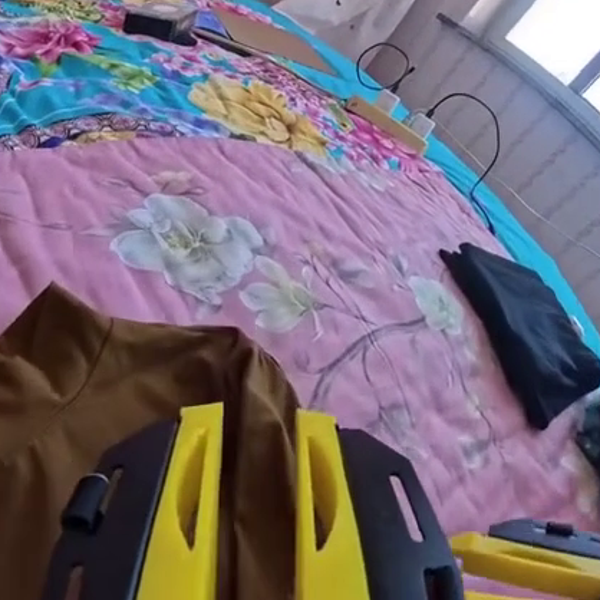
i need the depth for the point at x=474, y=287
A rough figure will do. 50 cm
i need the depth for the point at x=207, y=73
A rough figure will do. 59 cm
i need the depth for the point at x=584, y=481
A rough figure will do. 41 cm
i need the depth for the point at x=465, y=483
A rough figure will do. 30 cm
